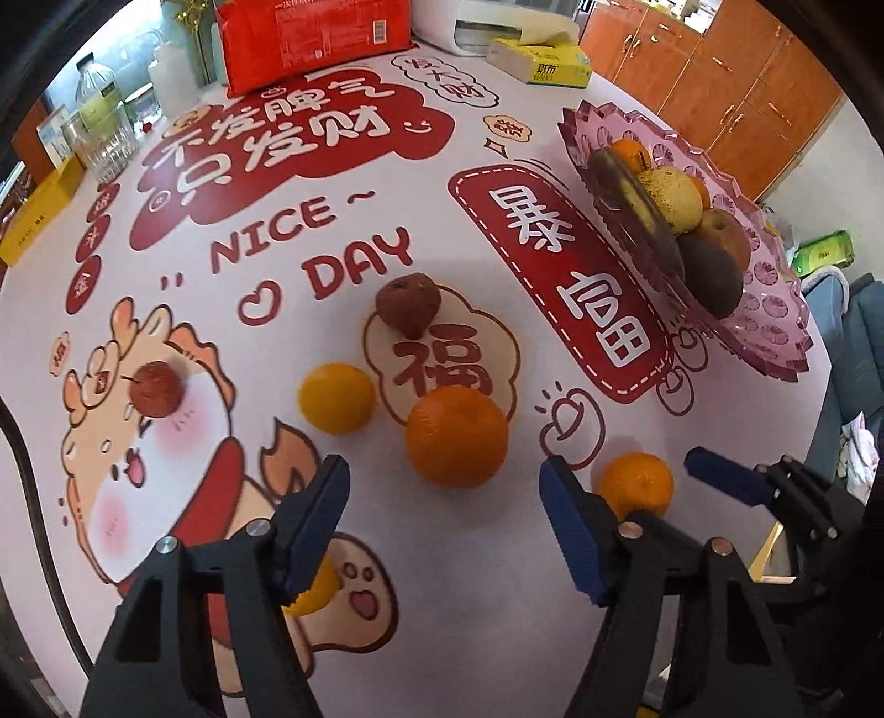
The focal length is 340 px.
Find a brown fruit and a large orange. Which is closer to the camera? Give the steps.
Brown fruit: at (408, 305), depth ≈ 16.1 cm
Large orange: at (456, 437), depth ≈ 12.9 cm
Comparison: 12.9 < 16.1
Closer: large orange
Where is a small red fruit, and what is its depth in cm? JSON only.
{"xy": [157, 389], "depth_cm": 13.2}
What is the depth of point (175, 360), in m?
0.159
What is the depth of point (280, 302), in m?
0.179
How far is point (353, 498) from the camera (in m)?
0.150
